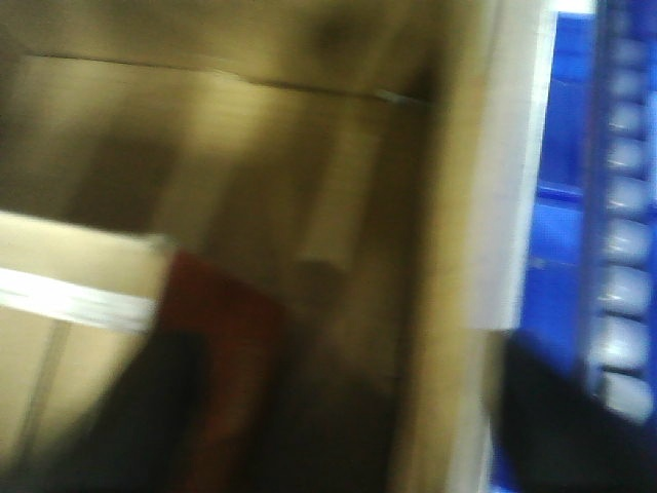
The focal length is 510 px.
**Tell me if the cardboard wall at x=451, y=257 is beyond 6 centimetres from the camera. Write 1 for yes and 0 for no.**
1

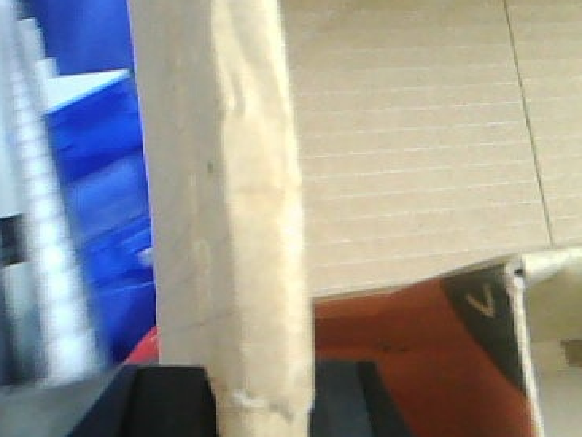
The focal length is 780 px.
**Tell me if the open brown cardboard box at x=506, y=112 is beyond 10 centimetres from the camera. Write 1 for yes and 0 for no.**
1

